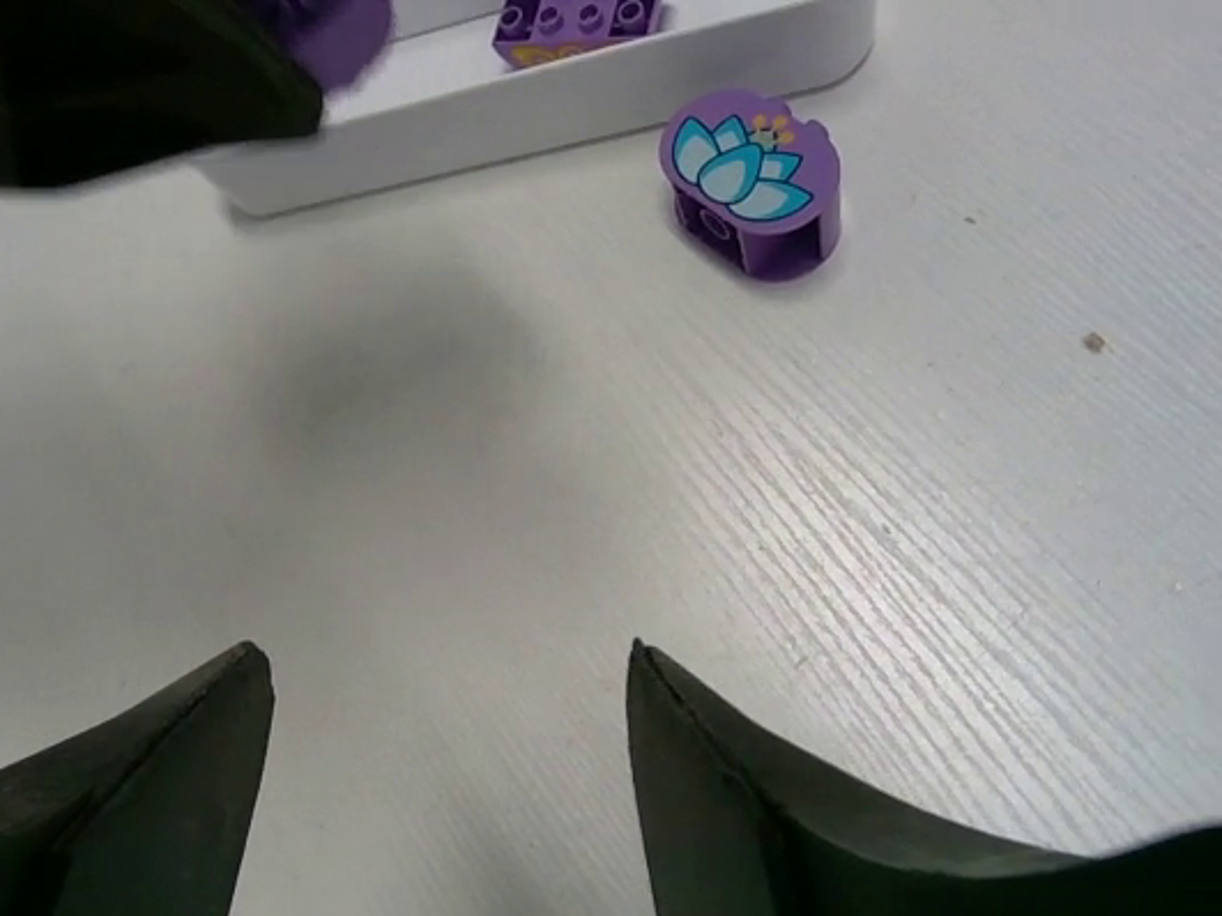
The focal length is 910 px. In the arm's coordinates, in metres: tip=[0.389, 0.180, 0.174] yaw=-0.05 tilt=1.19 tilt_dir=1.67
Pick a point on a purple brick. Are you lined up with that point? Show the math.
Purple brick: pixel (523, 44)
Spot straight below the gripper: (631, 741)
Gap right in the image: about -0.026 m
Gap up in the image: about 0.260 m
Image right, in the arm's axes = (cos(yaw), sin(yaw)) = (cos(-0.05), sin(-0.05)) = (0.999, -0.050)
Image up, in the arm's axes = (-sin(yaw), cos(yaw)) = (0.050, 0.999)
Move = gap right * image right + gap up * image up = -0.026 * (0.999, -0.050) + 0.260 * (0.050, 0.999) = (-0.013, 0.261) m
Target = tip + move = (0.389, 0.180) + (-0.013, 0.261) = (0.376, 0.441) m
Distance to move = sqrt((-0.013)^2 + 0.261^2) = 0.261 m
Lined up (within 0.02 m)? 0.261 >= 0.02, so no
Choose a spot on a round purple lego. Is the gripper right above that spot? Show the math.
Round purple lego: pixel (753, 171)
Spot straight below the gripper: (631, 741)
Gap right in the image: about 0.053 m
Gap up in the image: about 0.174 m
Image right, in the arm's axes = (cos(yaw), sin(yaw)) = (cos(-0.05), sin(-0.05)) = (0.999, -0.050)
Image up, in the arm's axes = (-sin(yaw), cos(yaw)) = (0.050, 0.999)
Move = gap right * image right + gap up * image up = 0.053 * (0.999, -0.050) + 0.174 * (0.050, 0.999) = (0.062, 0.171) m
Target = tip + move = (0.389, 0.180) + (0.062, 0.171) = (0.451, 0.351) m
Distance to move = sqrt(0.062^2 + 0.171^2) = 0.182 m
Lined up (within 0.02 m)? 0.182 >= 0.02, so no
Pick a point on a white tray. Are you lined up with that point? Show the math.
White tray: pixel (443, 109)
Spot straight below the gripper: (631, 741)
Gap right in the image: about -0.052 m
Gap up in the image: about 0.226 m
Image right, in the arm's axes = (cos(yaw), sin(yaw)) = (cos(-0.05), sin(-0.05)) = (0.999, -0.050)
Image up, in the arm's axes = (-sin(yaw), cos(yaw)) = (0.050, 0.999)
Move = gap right * image right + gap up * image up = -0.052 * (0.999, -0.050) + 0.226 * (0.050, 0.999) = (-0.041, 0.228) m
Target = tip + move = (0.389, 0.180) + (-0.041, 0.228) = (0.348, 0.408) m
Distance to move = sqrt((-0.041)^2 + 0.228^2) = 0.232 m
Lined up (within 0.02 m)? 0.232 >= 0.02, so no
